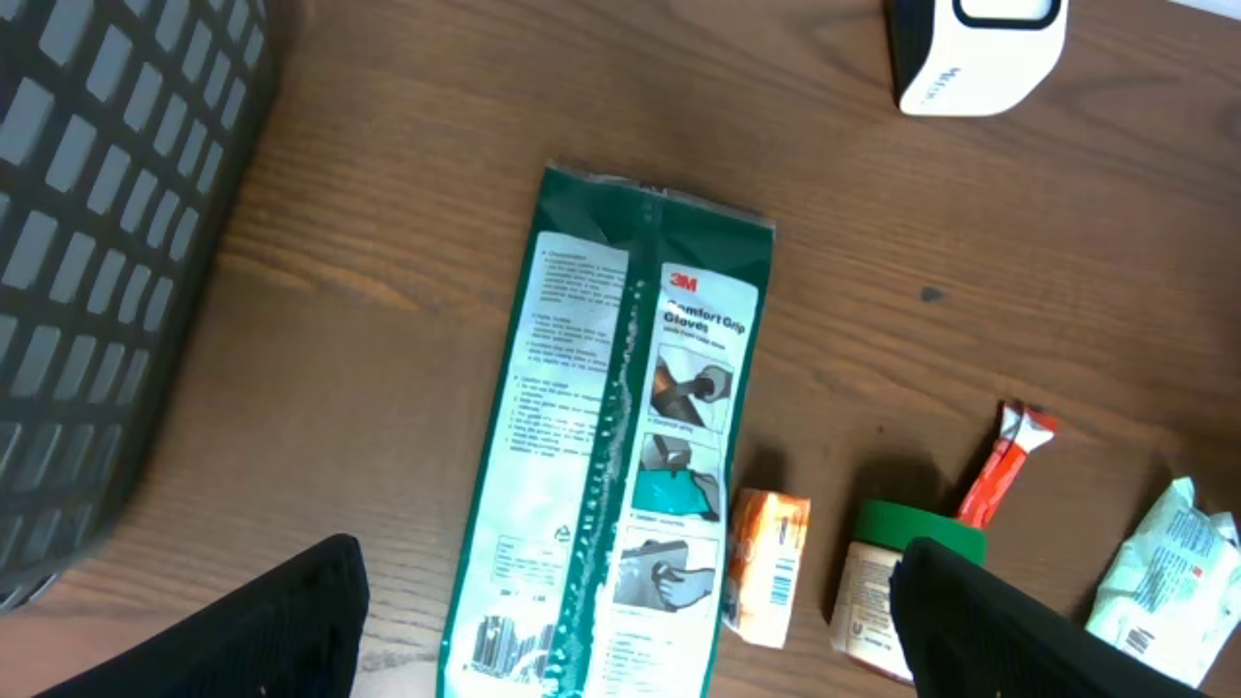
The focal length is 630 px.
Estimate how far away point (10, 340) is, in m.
0.209
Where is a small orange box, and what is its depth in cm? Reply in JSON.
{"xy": [768, 514], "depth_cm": 32.2}
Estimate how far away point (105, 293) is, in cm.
25.4
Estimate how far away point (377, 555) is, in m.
0.343
